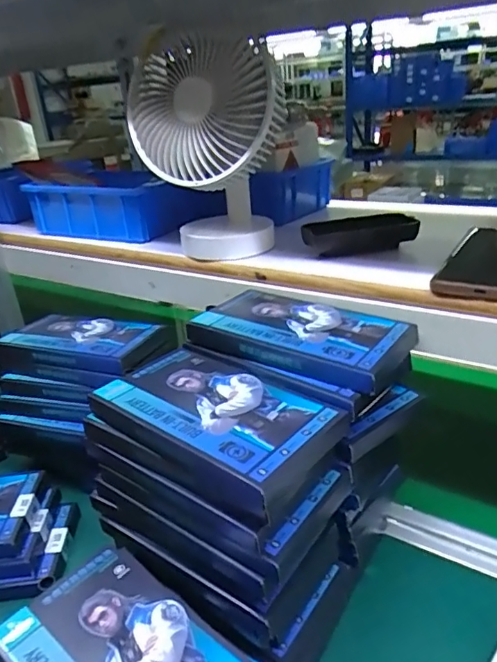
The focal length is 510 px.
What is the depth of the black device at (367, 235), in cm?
51.6
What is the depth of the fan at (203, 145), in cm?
53.0
